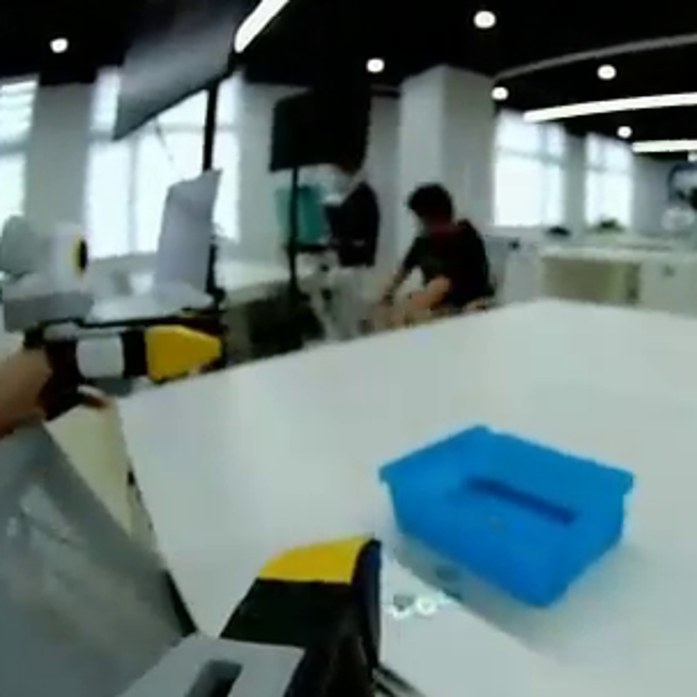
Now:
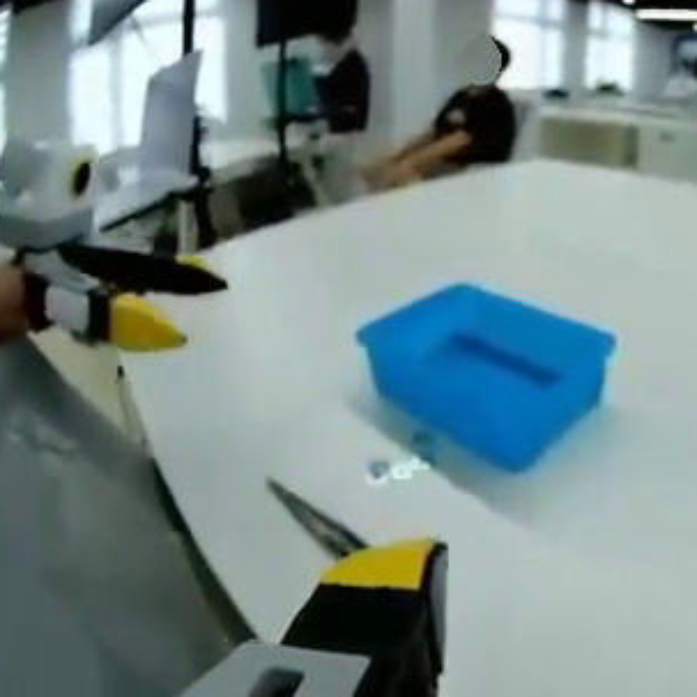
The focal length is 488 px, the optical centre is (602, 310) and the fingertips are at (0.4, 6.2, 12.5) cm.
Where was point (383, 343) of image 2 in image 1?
[403, 482]
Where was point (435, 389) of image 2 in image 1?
[457, 527]
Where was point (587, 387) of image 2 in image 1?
[608, 524]
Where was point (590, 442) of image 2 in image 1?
[613, 578]
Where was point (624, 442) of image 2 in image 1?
[647, 577]
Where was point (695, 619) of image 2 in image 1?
out of view
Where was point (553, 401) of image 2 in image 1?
[574, 538]
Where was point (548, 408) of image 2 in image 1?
[570, 545]
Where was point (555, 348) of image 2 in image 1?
[574, 487]
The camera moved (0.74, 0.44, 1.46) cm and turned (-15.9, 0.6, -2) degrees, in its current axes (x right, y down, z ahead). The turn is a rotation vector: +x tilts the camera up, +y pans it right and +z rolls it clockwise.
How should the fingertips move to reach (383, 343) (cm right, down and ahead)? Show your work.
Match in image 1: (403, 482)
Lens distortion: too large to triangulate
Depth ≈ 32.5 cm
Right of the camera ≈ -15.7 cm
Down from the camera ≈ 2.4 cm
Offset = (right, down, depth) − fingertips = (-15.7, 2.4, 32.5) − (0.4, 6.2, 12.5) = (-16.1, -3.8, 20.0) cm
Between the fingers? no
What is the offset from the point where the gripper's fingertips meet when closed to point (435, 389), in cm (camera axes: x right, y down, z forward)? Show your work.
Match in image 1: (457, 527)
Lens distortion: too large to triangulate
Depth ≈ 30.8 cm
Right of the camera ≈ -11.0 cm
Down from the camera ≈ 5.3 cm
Offset = (right, down, depth) − fingertips = (-11.0, 5.3, 30.8) − (0.4, 6.2, 12.5) = (-11.4, -0.9, 18.3) cm
Between the fingers? no
